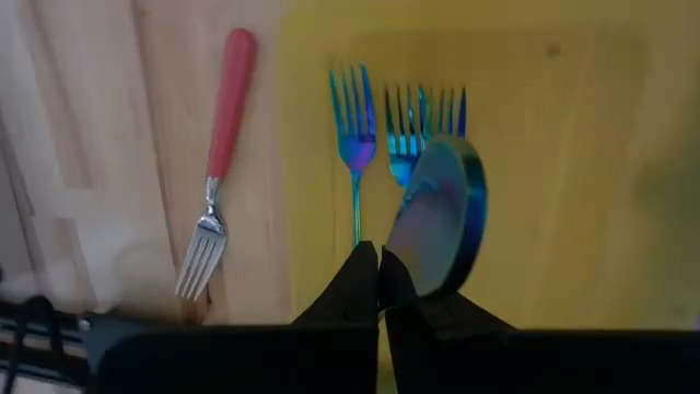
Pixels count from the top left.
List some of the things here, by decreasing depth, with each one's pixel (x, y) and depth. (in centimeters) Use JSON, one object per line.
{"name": "red handled fork", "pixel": [206, 247], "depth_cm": 27.9}
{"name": "iridescent fork", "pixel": [356, 131], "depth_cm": 22.3}
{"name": "iridescent fork", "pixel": [405, 149], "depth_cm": 22.1}
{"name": "yellow tray", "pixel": [584, 119], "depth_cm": 20.2}

